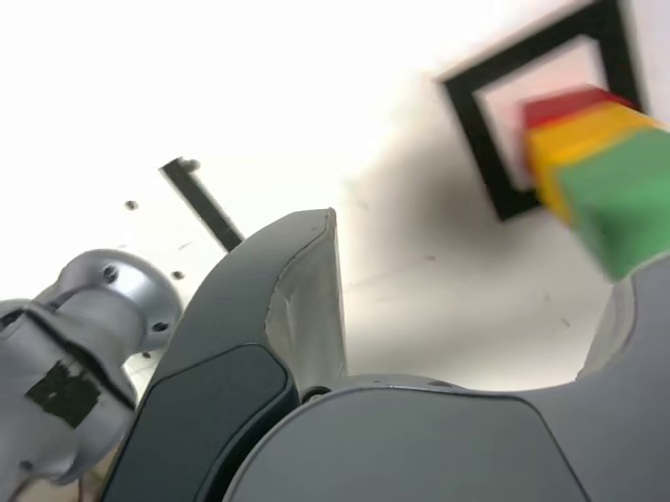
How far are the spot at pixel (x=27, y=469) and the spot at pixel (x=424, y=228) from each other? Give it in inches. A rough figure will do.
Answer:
I get 11 in.
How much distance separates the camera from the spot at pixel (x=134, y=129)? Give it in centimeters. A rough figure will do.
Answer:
27 cm.
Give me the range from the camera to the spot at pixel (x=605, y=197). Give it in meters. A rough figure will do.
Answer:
The spot at pixel (x=605, y=197) sits about 0.15 m away.
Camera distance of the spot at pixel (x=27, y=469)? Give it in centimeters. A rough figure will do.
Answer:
The camera is 24 cm from the spot at pixel (x=27, y=469).
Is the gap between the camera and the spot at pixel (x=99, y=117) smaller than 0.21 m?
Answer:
No.
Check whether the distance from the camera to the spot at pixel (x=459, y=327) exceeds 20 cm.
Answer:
Yes.
